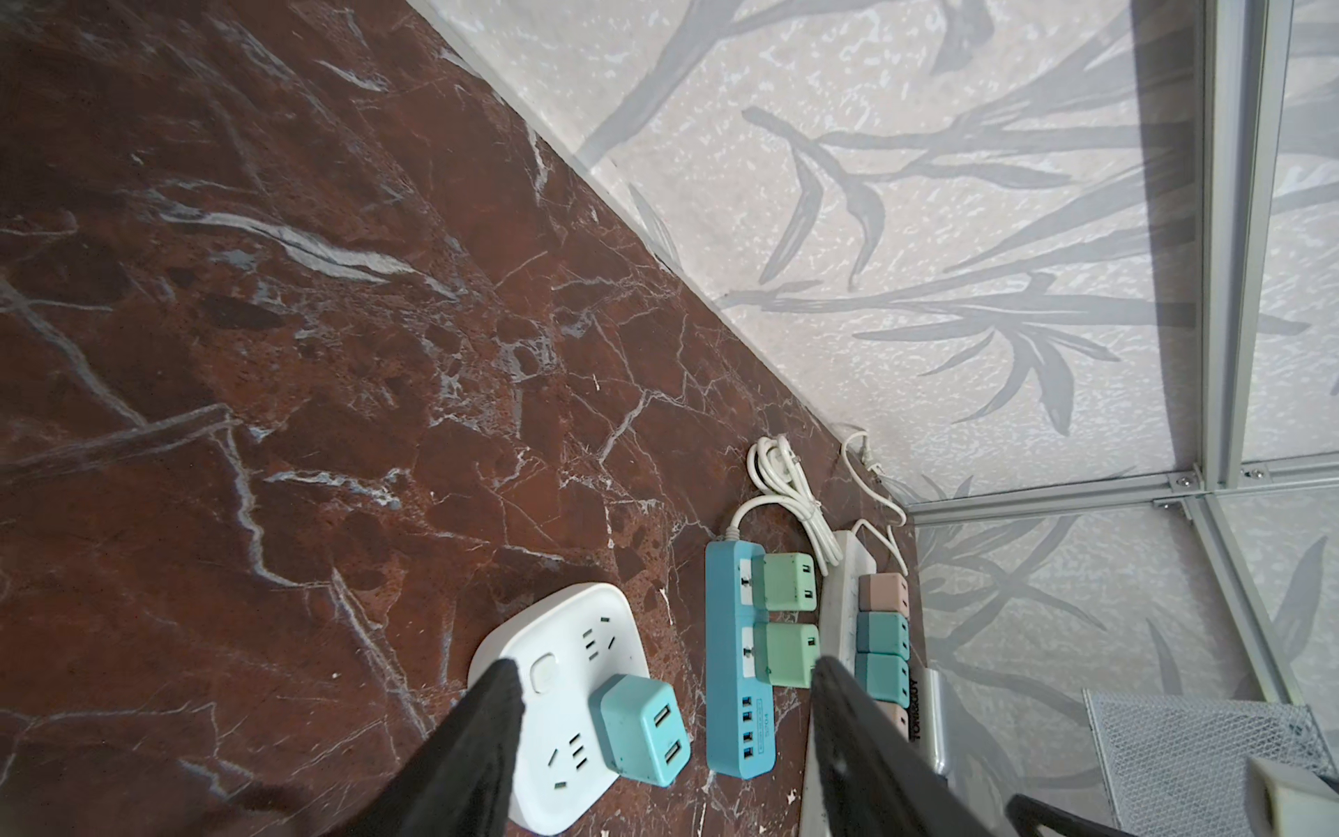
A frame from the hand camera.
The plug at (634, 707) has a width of 0.048m.
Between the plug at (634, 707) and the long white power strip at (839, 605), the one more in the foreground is the plug.
